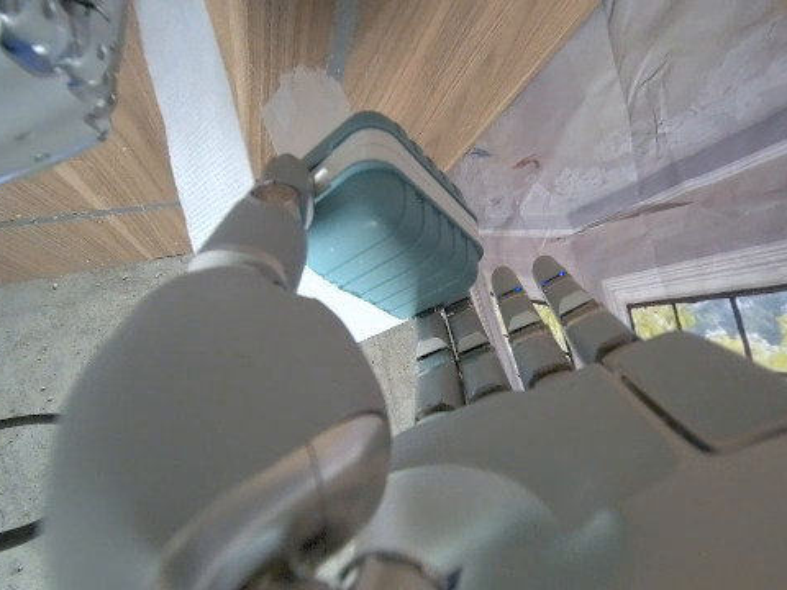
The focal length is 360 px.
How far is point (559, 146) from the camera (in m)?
0.453
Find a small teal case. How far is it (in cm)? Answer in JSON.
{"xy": [392, 251], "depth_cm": 12.4}
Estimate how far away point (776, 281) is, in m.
0.290
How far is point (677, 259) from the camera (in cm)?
35.5
